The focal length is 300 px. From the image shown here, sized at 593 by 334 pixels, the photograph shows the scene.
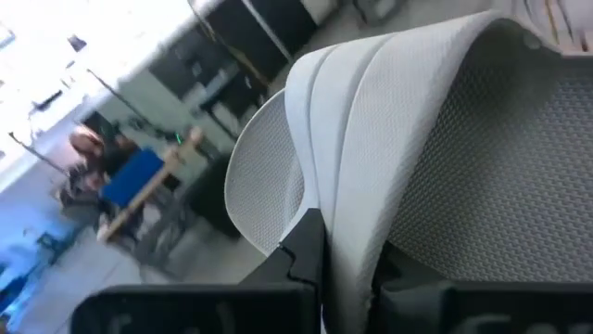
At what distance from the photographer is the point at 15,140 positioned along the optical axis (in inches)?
122.47

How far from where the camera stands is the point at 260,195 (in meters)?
0.15

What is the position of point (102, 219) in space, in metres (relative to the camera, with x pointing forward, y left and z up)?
(2.706, 1.790, -0.451)

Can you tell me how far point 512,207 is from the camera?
0.11 m

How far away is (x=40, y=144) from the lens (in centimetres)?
316.3

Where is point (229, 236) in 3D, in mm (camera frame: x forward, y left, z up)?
(2631, 612, -581)

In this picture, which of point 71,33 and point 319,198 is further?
point 71,33

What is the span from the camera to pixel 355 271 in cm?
7.1

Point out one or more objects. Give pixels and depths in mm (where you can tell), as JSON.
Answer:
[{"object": "grey-green slide", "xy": [389, 121], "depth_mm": 78}, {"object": "grooved edge band", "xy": [347, 231]}]

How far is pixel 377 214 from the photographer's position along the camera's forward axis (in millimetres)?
75

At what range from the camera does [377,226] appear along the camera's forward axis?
0.244 ft

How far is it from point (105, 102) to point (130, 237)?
1597 mm

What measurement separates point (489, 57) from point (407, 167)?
6.2 cm

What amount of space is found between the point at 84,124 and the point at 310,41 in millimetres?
2861

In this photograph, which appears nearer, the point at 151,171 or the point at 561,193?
the point at 561,193

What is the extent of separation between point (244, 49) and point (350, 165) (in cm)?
387.1

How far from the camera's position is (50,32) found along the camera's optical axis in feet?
10.05

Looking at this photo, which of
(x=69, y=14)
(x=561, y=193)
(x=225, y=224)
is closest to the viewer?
(x=561, y=193)
